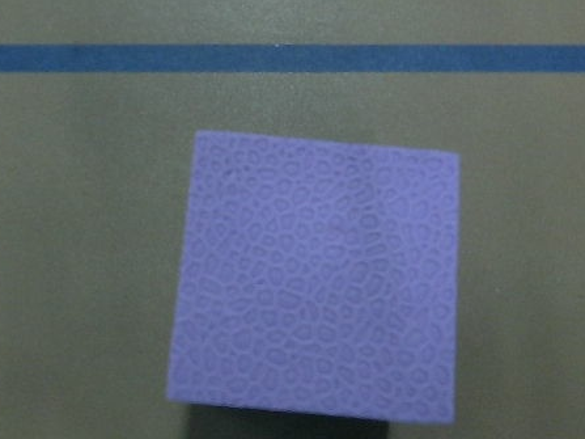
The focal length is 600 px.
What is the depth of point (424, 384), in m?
0.128
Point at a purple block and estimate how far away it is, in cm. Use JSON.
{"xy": [318, 286], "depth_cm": 13.1}
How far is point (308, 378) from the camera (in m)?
0.128
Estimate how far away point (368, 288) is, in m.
0.131
